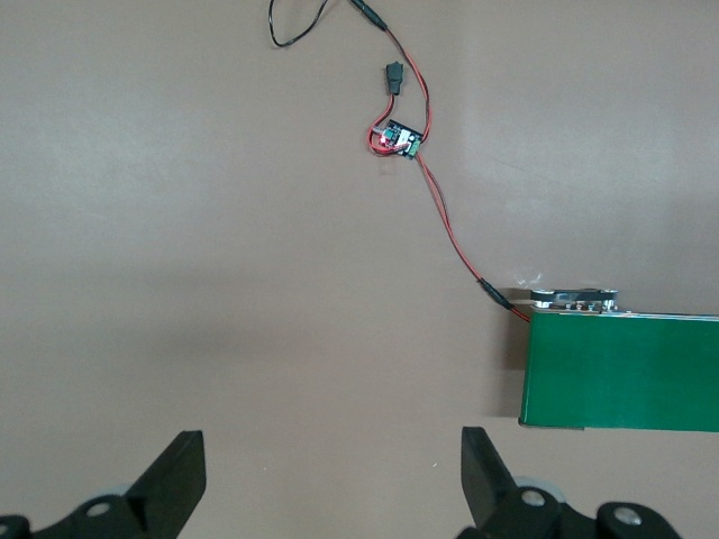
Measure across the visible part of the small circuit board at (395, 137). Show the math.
Actual size ≈ 4.9 cm
Edges: (383, 131), (418, 148)
Size in pixels = √((418 - 383)² + (148 - 131)²) = 39 px
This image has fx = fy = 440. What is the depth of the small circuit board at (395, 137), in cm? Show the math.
Distance from the camera = focal length · actual size / size in pixels = 440 · 4.9 / 39 = 55.3 cm
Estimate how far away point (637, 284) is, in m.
0.603
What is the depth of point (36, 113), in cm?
56.4
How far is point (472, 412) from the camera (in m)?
0.630
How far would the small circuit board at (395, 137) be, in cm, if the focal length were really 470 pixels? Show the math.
Distance from the camera = focal length · actual size / size in pixels = 470 · 4.9 / 39 = 59.1 cm
